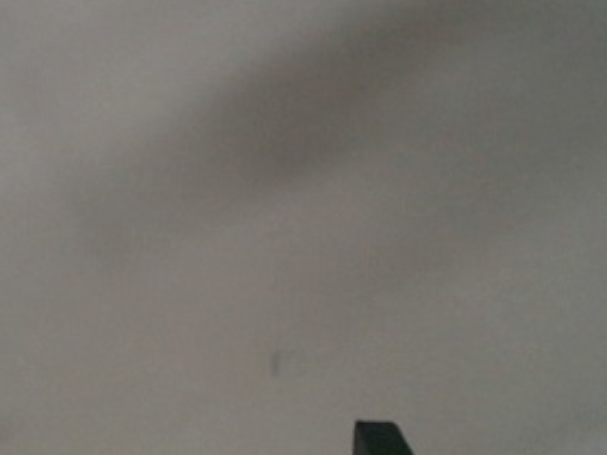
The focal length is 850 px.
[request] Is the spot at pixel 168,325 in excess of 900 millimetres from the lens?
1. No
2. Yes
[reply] 1. No
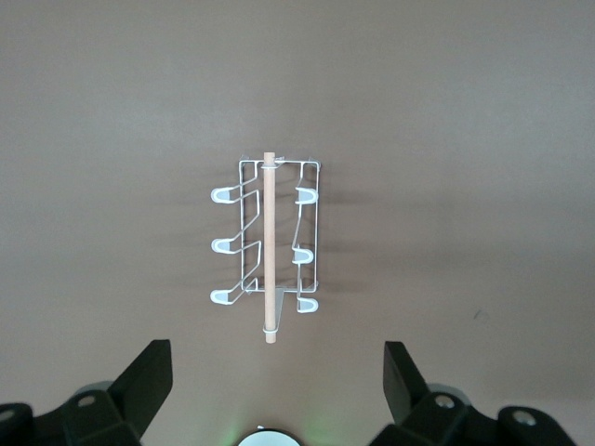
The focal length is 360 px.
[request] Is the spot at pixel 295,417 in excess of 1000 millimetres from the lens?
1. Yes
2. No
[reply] 2. No
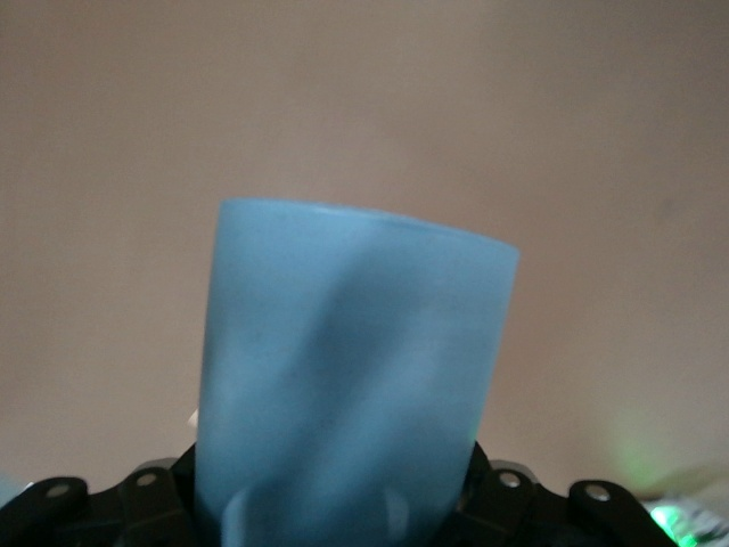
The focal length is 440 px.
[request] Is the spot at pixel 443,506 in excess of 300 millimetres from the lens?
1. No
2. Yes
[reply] 1. No
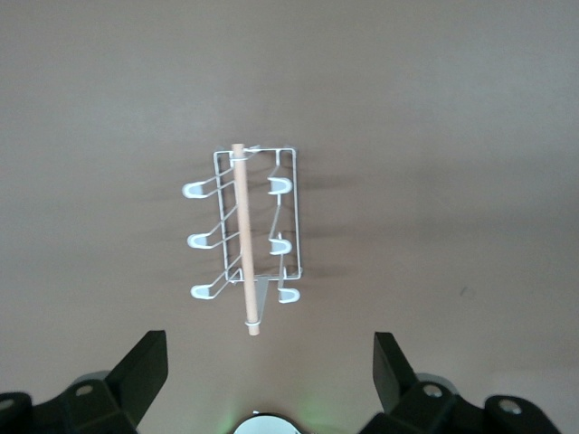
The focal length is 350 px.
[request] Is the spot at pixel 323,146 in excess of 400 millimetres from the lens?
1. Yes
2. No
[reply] 1. Yes
